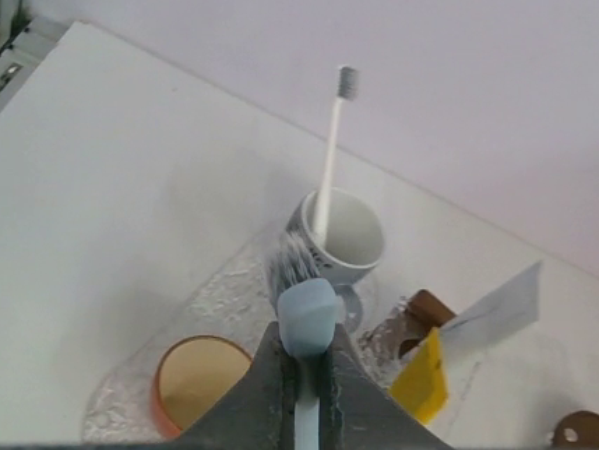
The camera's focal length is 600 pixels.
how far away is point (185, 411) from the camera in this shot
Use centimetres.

Its depth is about 32.6 cm.

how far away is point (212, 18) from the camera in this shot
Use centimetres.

Its depth is about 54.3 cm.

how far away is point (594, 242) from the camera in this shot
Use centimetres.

Its depth is about 65.0 cm.

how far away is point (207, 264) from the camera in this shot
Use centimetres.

Its depth is about 46.1 cm.

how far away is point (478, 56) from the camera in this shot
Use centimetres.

Its depth is about 52.3 cm.

